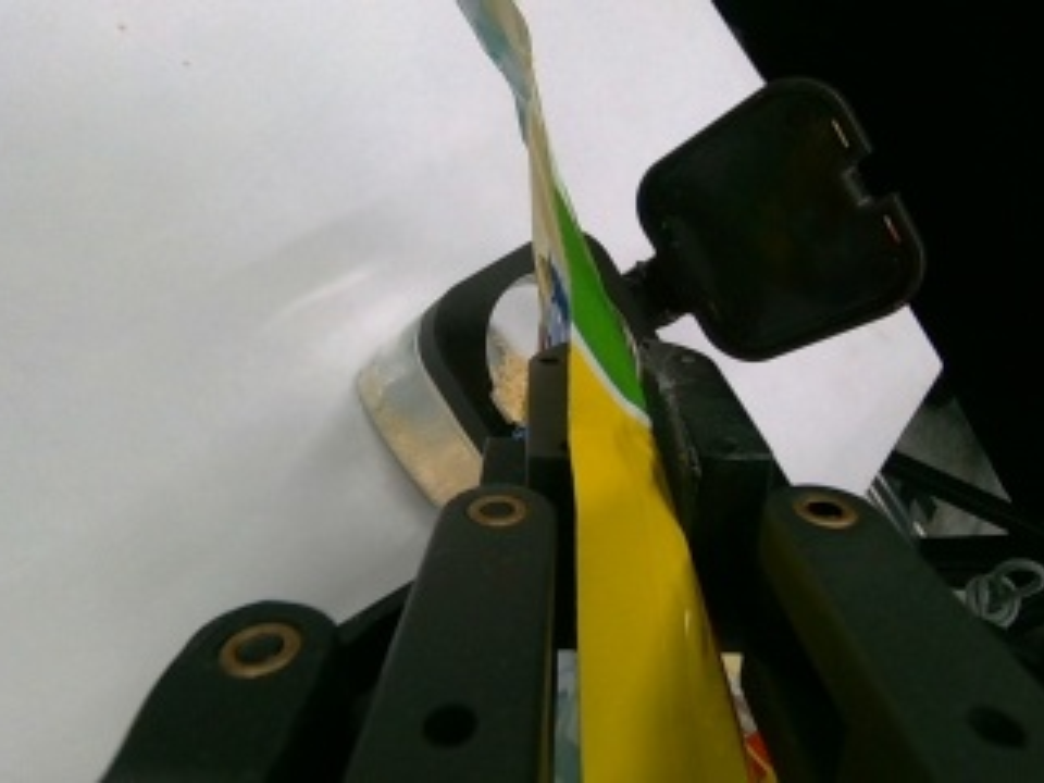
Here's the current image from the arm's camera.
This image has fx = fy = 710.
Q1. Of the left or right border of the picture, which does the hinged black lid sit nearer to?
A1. right

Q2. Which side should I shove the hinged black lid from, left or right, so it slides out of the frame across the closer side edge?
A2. left

